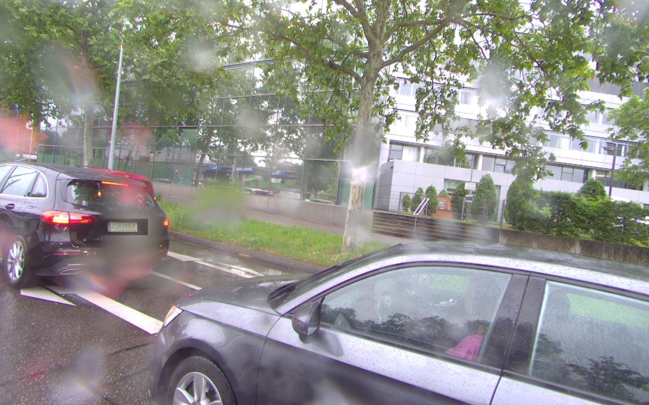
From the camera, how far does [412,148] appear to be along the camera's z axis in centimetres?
4519

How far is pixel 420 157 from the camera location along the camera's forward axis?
4421cm

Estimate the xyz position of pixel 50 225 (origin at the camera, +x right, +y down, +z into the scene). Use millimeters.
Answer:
(-3221, 256, 4336)

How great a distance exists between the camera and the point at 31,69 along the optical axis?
59.8ft

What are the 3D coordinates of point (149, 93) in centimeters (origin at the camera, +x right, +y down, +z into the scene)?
(-808, -485, 1700)

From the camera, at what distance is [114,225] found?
4.83 meters

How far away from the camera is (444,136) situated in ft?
39.9

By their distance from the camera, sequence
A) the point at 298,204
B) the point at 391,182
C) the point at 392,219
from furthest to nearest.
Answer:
the point at 391,182, the point at 298,204, the point at 392,219

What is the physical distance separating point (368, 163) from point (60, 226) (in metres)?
7.06

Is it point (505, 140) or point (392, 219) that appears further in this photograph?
point (392, 219)

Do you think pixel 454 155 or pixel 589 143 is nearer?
pixel 589 143

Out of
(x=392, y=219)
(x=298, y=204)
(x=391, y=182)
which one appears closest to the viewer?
(x=392, y=219)

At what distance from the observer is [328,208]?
68.4ft

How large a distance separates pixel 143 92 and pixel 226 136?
1659 centimetres

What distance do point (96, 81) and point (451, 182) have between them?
1284 inches

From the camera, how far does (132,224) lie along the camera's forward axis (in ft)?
16.6

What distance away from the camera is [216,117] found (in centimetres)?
3495

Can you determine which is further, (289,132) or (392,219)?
(289,132)

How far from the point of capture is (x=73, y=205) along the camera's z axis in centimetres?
454

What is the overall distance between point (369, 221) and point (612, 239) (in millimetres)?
10407

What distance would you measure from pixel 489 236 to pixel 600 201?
448 cm

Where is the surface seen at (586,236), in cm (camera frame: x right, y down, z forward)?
(1206, 149, 1646)

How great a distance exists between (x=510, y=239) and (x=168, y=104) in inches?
683
